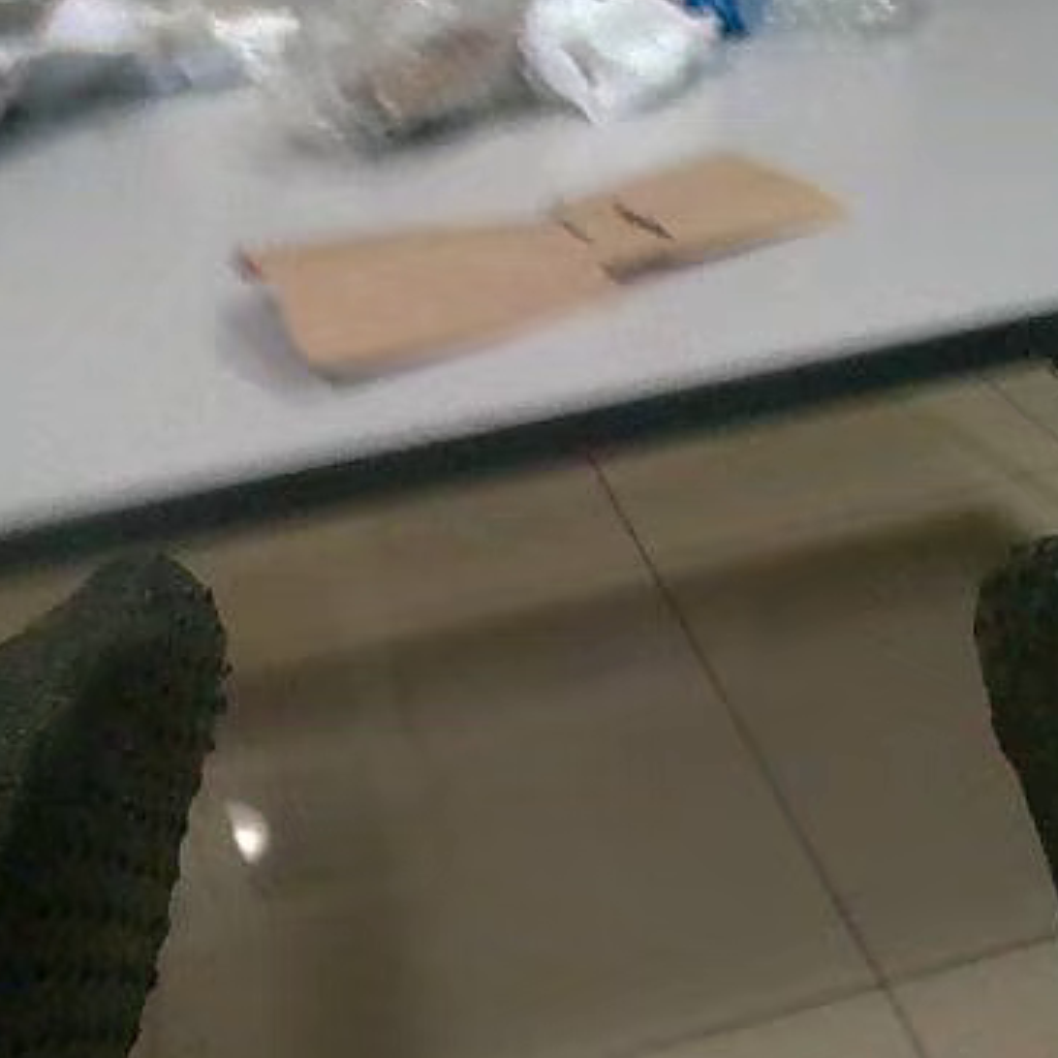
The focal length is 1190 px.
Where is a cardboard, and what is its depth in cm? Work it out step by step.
Pixel: (399, 297)
Edges: (283, 317), (832, 204)
Span in the image = √((832 − 283)² + (317 − 204)²) = 561 px
Actual span ≈ 16.2 cm
Distance from the camera = focal length × actual span / span in the image = 1190 × 16.2 / 561 = 34.4 cm
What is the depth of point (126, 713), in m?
0.08
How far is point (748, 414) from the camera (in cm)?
28.1
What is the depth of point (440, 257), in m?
0.33
